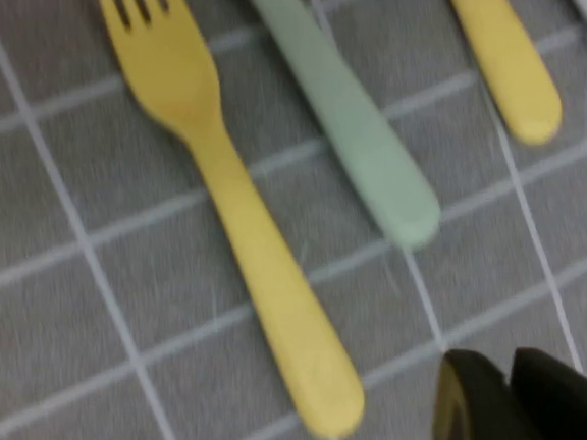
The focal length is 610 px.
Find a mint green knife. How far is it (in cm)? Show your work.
Pixel: (349, 115)
Edge pixels: (321, 125), (368, 95)
Span in pixels = √((368 − 321)² + (125 − 95)²) = 56 px
Actual span ≈ 1.9 cm
Distance from the camera = focal length × actual span ÷ span in pixels = 610 × 1.9 ÷ 56 = 20.7 cm
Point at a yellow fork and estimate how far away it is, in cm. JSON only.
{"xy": [229, 207], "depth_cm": 20.1}
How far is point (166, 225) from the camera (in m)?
0.201
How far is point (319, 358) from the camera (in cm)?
20.3
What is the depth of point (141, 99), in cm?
19.5
